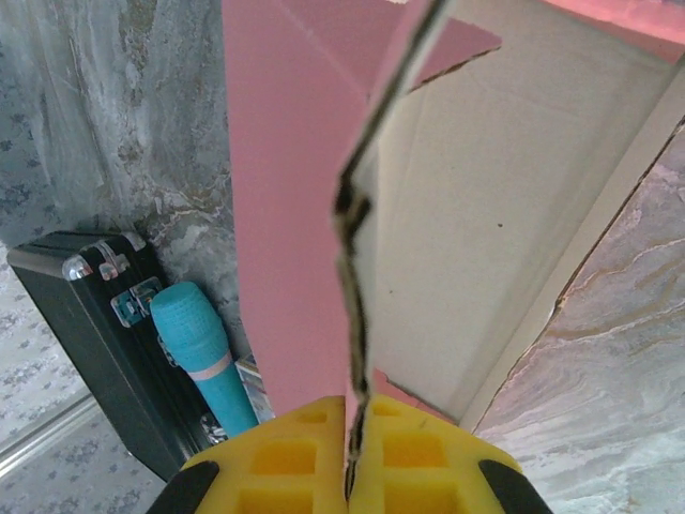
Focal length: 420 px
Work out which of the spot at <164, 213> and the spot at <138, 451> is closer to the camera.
That's the spot at <164, 213>.
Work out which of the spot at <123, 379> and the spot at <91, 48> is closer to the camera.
That's the spot at <91, 48>.
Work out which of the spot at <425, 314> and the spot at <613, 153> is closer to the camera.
That's the spot at <613, 153>.
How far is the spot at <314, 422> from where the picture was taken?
It's 3.1 in away.
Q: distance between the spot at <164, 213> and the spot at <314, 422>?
That's roughly 10.9 in.
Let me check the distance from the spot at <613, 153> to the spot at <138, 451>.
Roughly 21.5 in.
